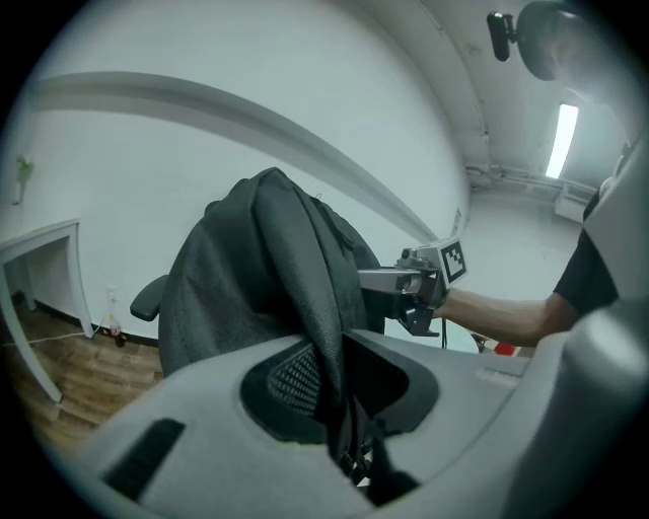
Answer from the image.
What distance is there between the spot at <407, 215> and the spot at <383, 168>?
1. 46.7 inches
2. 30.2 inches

2

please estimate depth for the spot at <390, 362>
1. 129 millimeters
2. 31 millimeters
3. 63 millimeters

3

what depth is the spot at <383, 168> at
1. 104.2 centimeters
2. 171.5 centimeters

1

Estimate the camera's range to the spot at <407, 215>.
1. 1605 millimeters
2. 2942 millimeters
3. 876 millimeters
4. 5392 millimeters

1

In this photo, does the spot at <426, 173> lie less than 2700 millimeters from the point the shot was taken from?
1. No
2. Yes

2

